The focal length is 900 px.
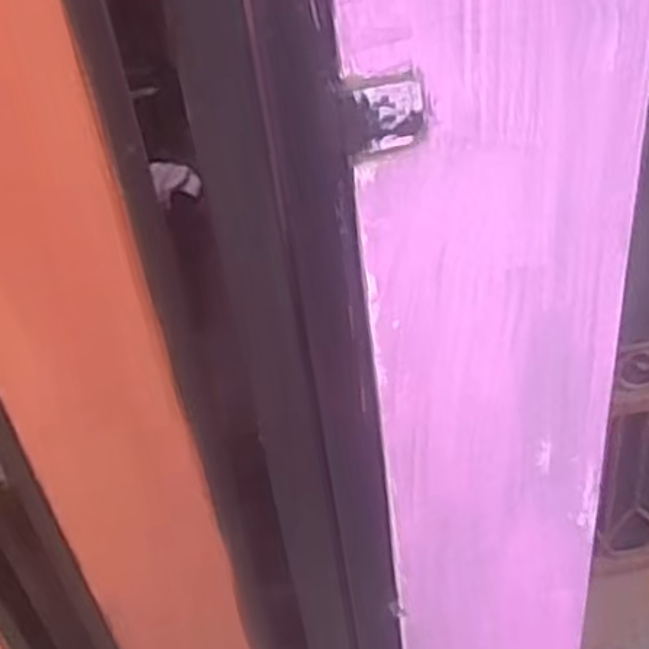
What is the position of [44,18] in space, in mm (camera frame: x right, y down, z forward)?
(-121, -132, 437)

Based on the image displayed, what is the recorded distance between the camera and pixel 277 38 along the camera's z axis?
447 millimetres

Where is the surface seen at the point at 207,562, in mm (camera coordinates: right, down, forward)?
(-85, 175, 653)

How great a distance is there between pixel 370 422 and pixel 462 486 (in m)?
0.093

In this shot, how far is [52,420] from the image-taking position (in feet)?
1.803

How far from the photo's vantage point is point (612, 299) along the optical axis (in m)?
0.551

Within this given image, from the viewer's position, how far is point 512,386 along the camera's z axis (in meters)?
0.579

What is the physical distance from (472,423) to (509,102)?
0.709 feet

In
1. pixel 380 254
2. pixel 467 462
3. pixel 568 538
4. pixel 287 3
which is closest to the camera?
pixel 287 3

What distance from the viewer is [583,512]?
25.96 inches

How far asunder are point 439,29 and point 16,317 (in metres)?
0.270

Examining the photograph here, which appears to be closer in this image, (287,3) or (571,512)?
(287,3)

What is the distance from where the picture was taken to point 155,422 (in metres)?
0.569

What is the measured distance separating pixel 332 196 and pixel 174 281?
4.04 inches

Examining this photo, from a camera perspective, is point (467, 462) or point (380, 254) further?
point (467, 462)

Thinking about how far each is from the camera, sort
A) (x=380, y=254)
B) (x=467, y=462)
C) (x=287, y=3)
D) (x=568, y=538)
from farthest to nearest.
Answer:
(x=568, y=538), (x=467, y=462), (x=380, y=254), (x=287, y=3)

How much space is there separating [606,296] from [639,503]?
1.414 m

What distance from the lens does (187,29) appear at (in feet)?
1.459

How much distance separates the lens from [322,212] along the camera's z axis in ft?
1.636

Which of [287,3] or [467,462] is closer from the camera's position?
[287,3]

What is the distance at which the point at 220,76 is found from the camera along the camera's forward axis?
1.504 ft

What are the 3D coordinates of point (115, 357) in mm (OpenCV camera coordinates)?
(-119, 21, 538)

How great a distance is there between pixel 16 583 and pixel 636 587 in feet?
4.934
